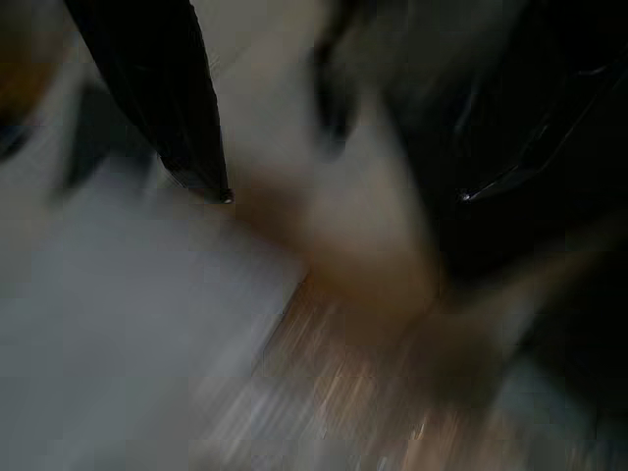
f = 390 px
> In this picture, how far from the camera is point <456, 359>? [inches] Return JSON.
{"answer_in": 32.8}
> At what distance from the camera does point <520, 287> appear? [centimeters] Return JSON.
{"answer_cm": 84.6}
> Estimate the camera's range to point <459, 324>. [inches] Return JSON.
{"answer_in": 32.8}
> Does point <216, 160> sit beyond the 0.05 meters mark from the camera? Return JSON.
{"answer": true}
